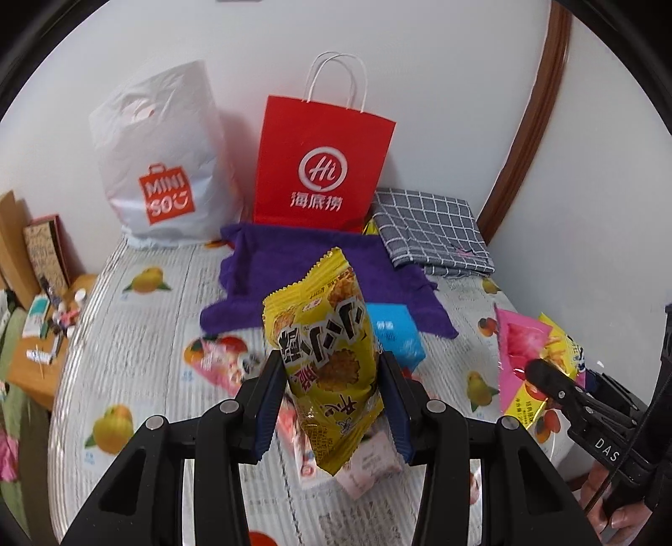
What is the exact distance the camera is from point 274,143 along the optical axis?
1.176 ft

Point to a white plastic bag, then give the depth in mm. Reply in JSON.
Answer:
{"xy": [161, 155], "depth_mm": 278}

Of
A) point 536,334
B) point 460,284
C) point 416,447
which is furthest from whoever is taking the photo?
point 460,284

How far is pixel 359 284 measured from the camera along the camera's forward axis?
1.461 ft

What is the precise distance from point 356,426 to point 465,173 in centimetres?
72.2

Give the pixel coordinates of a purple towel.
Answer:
(303,269)

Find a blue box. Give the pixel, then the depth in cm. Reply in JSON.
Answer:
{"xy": [397, 336], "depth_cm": 30.0}

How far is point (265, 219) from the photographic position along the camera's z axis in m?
0.459

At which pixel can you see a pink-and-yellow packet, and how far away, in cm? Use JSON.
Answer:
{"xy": [521, 348], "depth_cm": 14.7}

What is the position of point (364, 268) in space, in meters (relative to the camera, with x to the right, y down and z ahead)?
(0.064, -0.044, 0.485)

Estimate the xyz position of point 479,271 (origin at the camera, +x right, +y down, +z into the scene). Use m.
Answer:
(0.373, -0.050, 0.571)

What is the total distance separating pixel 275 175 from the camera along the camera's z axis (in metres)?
0.401

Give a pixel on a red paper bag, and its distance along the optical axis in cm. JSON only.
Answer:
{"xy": [323, 164], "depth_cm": 40.3}

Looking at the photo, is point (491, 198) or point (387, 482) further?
point (491, 198)

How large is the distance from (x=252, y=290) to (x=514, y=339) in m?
0.335

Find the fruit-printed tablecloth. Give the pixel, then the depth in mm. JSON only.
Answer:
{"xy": [139, 344], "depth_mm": 261}

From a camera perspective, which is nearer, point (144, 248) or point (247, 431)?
point (247, 431)

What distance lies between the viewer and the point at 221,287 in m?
0.337

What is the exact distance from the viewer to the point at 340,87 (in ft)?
1.282

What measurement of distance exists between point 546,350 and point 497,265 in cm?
69.4

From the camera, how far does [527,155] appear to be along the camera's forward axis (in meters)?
0.508

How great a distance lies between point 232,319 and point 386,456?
0.794ft

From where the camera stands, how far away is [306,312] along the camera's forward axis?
0.308 feet
